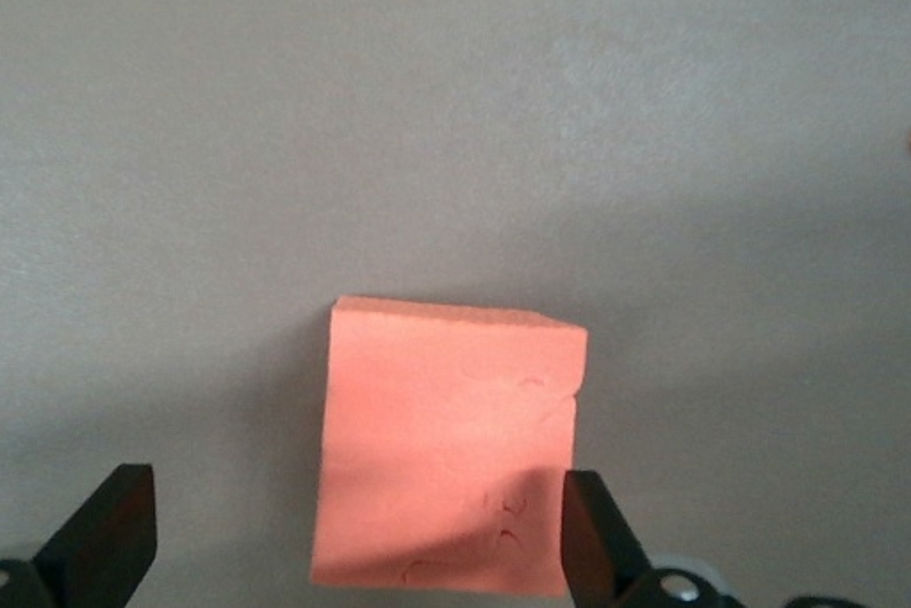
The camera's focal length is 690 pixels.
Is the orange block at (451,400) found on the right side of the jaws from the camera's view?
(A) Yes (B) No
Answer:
A
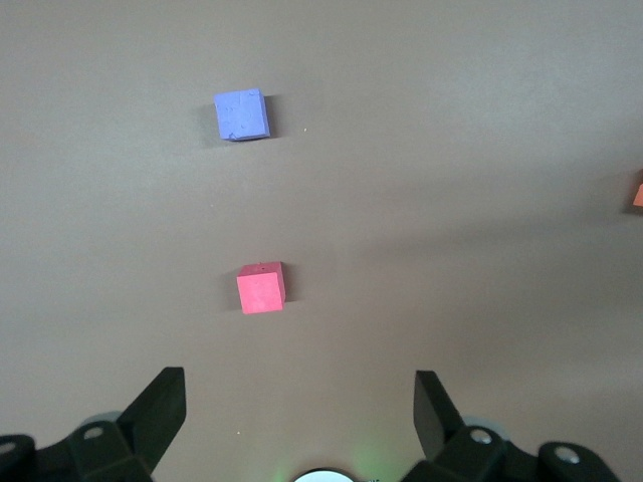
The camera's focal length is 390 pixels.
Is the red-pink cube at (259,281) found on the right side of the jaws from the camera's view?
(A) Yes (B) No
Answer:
B
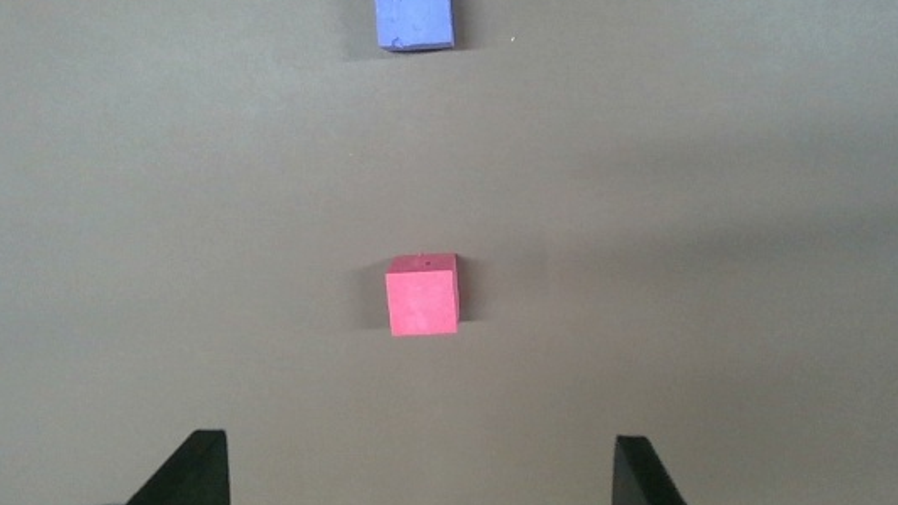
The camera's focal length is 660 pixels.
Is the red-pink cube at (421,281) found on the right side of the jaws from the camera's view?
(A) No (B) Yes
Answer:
A
